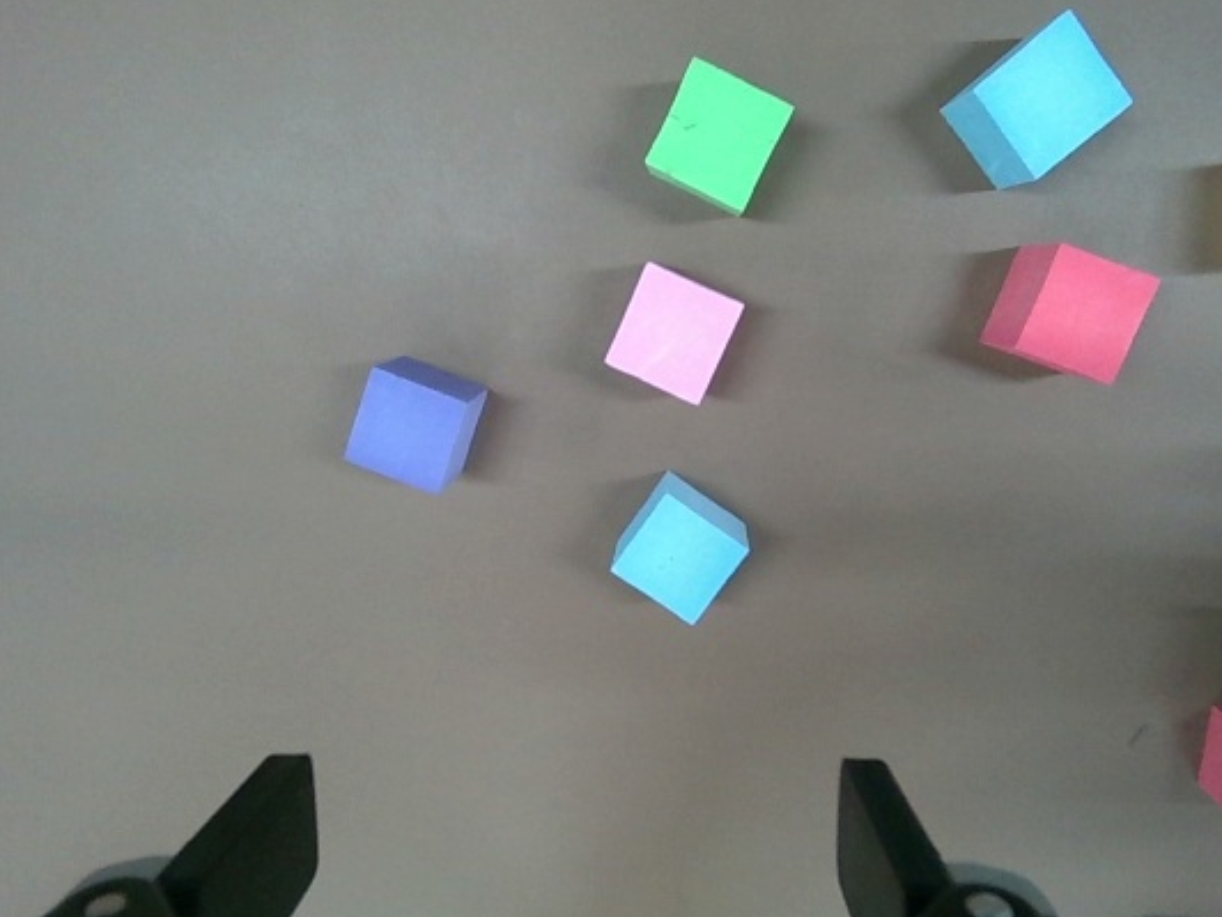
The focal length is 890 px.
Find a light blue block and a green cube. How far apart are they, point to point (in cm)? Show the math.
Light blue block: at (1050, 95), depth: about 46.1 cm
Green cube: at (724, 125), depth: about 47.2 cm
Difference in the image plane: about 17.0 cm
Depth difference = 47.2 - 46.1 = 1.1 cm
Distance = sqrt(difference in the image plane^2 + depth difference^2) = sqrt(17.0^2 + 1.1^2) = 17.0 cm
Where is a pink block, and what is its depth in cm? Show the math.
Position in the image: (1071, 309)
Edge pixels: (1005, 286), (1136, 335)
Size in pixels = sqrt((1136 - 1005)^2 + (335 - 286)^2) = 140 px
Real size: about 7.6 cm
Distance = focal length * real size / size in pixels = 890 * 7.6 / 140 = 48.3 cm
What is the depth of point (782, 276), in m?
0.547
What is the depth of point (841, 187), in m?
0.534
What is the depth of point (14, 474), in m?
0.601
